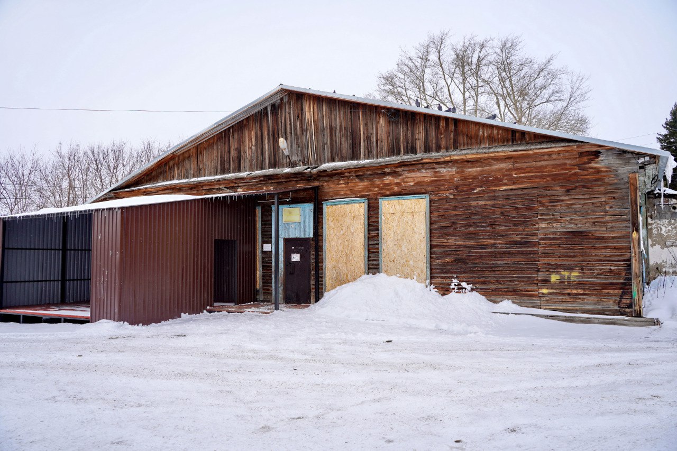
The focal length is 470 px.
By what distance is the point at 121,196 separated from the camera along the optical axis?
18125 mm

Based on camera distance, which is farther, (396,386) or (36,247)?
(36,247)

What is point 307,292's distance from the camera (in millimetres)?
13836

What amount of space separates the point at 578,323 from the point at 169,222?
9.76 metres

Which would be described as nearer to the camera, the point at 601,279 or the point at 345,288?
the point at 601,279

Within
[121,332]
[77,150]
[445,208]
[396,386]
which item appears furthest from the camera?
[77,150]

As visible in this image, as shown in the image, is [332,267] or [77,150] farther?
[77,150]

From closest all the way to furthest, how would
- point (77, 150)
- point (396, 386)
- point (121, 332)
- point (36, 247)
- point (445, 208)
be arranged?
point (396, 386) < point (121, 332) < point (445, 208) < point (36, 247) < point (77, 150)

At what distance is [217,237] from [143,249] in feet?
8.36

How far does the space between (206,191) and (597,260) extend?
1209cm

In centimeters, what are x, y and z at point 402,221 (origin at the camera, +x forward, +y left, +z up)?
(1238, -171, 10)

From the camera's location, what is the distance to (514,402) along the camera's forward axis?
5.05 meters

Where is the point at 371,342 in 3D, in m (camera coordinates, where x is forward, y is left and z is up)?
(8.50, -0.60, -2.14)

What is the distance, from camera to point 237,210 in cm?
1414

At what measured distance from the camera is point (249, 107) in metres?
15.0

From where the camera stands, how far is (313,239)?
13.8 m

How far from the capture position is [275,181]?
1470 centimetres

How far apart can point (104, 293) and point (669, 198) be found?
1885cm

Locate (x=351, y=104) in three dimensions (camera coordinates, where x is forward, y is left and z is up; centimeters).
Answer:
(1362, -38, 352)

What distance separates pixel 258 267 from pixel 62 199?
30417 mm

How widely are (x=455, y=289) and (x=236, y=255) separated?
656 centimetres

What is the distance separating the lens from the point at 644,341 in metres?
8.29

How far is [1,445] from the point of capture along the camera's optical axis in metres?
3.99
